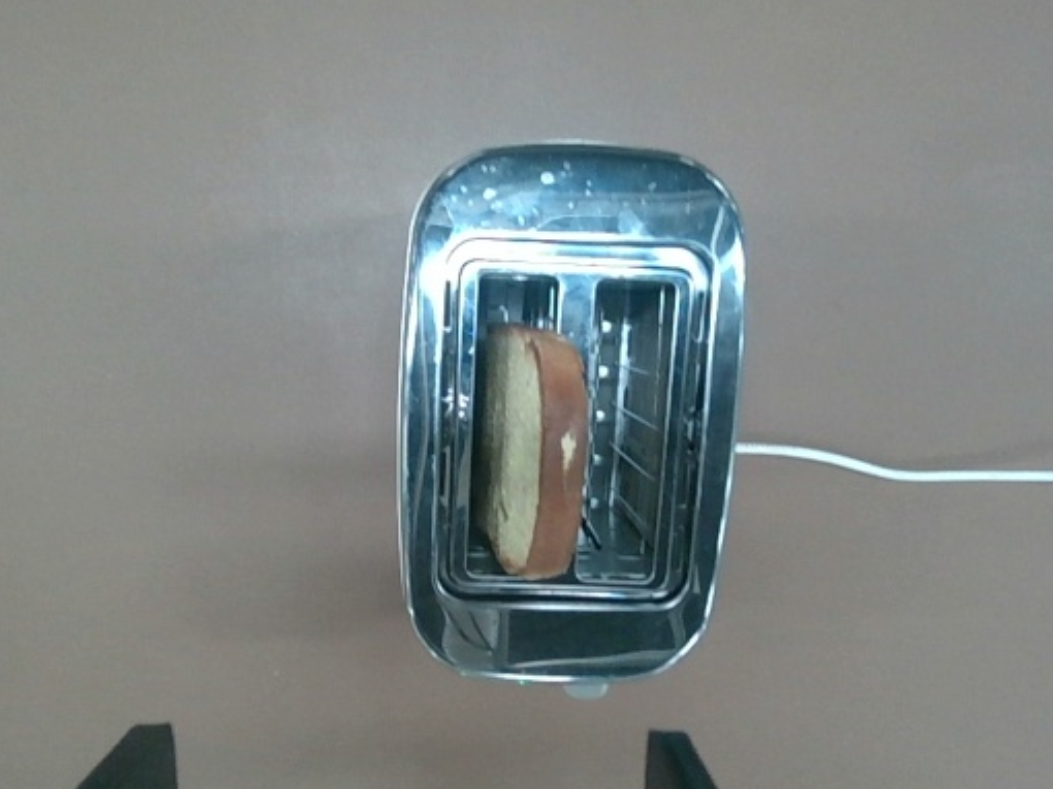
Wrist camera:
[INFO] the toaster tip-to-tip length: 24.5 centimeters.
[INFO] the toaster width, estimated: 15.3 centimeters.
